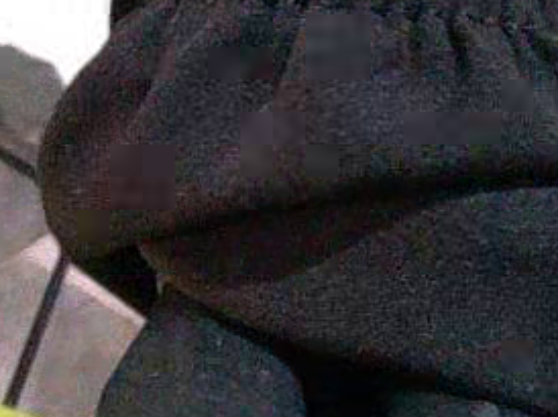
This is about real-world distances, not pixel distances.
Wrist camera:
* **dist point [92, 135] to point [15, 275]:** 1.085 meters
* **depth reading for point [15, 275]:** 1.112 meters
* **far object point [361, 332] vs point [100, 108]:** Point [100, 108]
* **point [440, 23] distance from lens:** 0.073 meters
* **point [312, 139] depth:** 0.067 meters
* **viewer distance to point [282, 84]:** 0.071 meters
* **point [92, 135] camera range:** 0.087 meters
